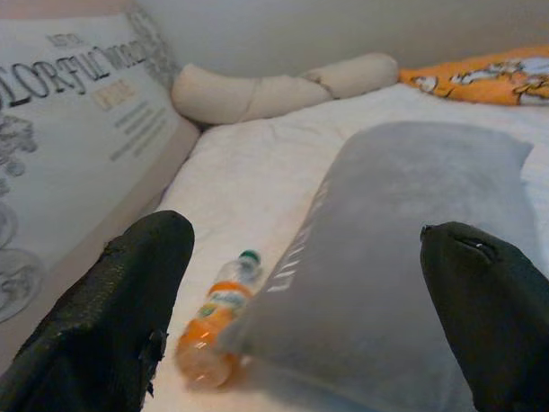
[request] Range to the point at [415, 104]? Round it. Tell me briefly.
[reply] Estimated at 96 cm.
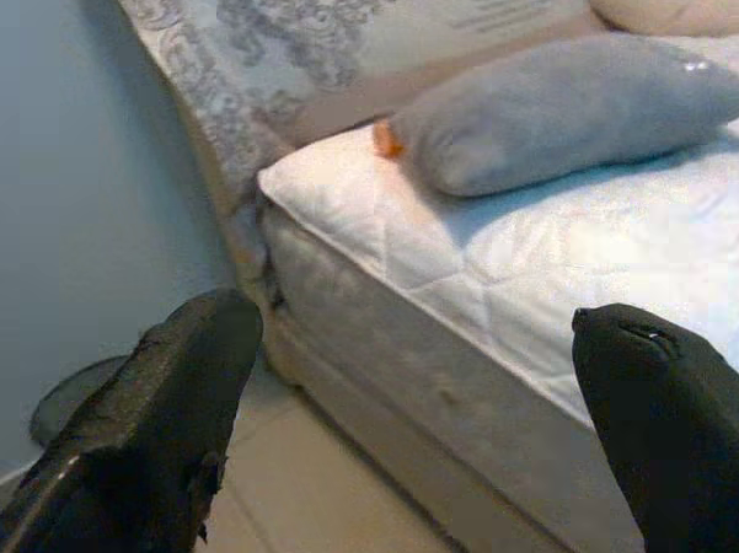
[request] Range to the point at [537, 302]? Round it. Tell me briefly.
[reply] Estimated at 47 cm.
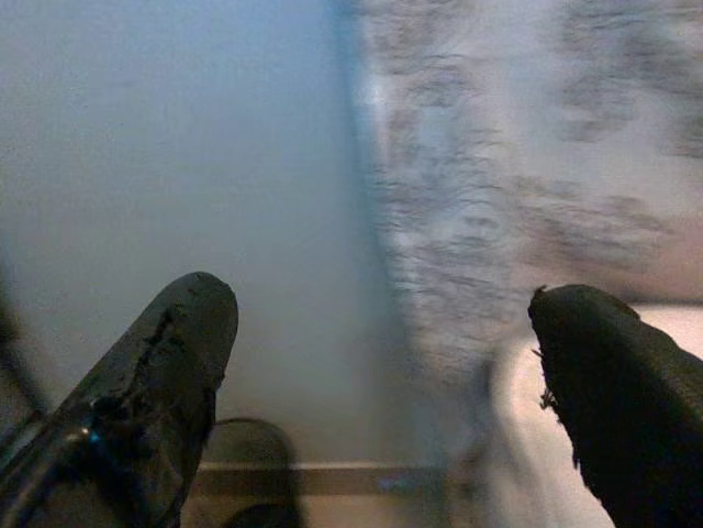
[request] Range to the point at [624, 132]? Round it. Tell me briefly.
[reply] Estimated at 36 cm.
